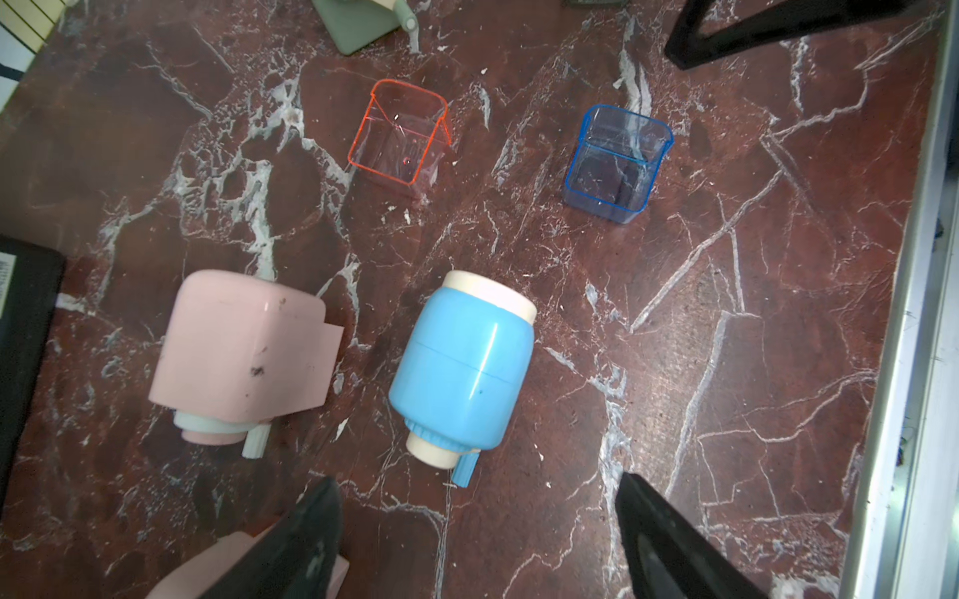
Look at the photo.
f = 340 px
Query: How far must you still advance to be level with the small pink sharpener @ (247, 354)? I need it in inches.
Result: 2.6 in.
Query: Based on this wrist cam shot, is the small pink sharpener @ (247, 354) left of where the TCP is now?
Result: Yes.
